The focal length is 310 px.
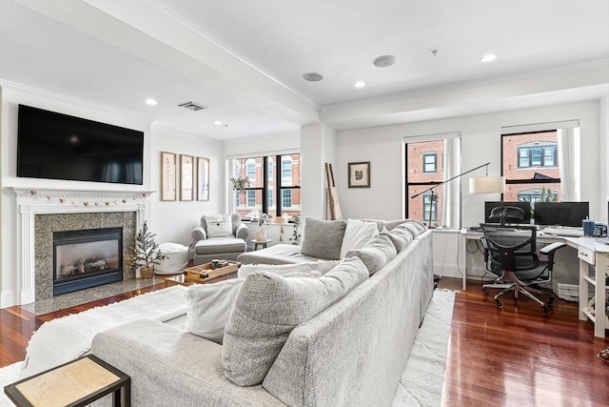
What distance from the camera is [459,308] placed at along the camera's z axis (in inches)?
128

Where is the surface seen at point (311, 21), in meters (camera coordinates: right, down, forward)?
(0.06, -1.45, 2.47)

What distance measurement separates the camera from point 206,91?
12.5ft

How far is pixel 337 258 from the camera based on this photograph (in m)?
3.57

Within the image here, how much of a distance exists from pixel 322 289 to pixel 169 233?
5394 mm

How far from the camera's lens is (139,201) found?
4809 mm

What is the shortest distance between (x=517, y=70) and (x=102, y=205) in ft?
18.0

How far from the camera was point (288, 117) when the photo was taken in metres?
4.40

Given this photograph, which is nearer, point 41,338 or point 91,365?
point 91,365

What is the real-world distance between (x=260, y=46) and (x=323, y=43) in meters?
0.58

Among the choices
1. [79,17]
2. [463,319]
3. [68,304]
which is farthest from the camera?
[68,304]

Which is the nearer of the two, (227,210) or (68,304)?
(68,304)

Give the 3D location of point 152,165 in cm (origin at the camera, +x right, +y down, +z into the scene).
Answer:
(-269, -67, 547)

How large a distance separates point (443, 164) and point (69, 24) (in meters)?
4.48

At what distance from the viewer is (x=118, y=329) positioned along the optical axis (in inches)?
47.4

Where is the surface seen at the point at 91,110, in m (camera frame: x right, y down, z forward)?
(-2.92, -1.28, 4.23)

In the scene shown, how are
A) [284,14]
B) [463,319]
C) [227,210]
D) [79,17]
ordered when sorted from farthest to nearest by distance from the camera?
[227,210] > [463,319] > [284,14] > [79,17]

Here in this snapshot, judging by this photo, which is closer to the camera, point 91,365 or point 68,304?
point 91,365

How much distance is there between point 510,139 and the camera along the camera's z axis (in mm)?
4242

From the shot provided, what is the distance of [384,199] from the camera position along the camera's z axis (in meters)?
4.97

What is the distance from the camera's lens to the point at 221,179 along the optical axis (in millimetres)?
6961

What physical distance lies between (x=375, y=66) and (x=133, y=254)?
4261 millimetres

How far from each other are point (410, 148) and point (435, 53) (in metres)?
2.01
